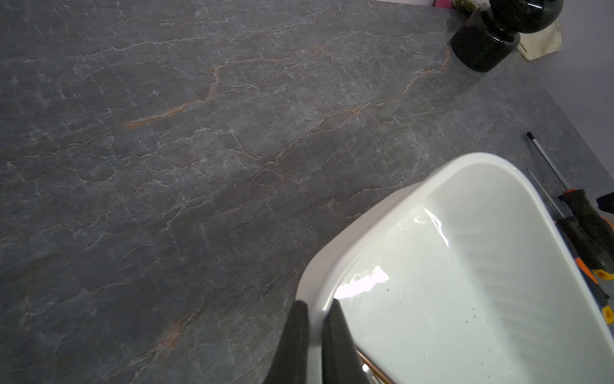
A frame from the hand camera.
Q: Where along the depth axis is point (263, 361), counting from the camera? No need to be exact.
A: Looks like 6 inches.
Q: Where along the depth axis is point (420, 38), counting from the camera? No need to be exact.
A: Looks like 15 inches.
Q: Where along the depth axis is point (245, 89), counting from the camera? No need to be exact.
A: Looks like 9 inches.
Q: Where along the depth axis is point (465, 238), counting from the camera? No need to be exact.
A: Looks like 7 inches.
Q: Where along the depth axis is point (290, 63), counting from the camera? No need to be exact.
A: Looks like 10 inches.
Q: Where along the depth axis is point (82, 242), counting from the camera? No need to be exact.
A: Looks like 6 inches.
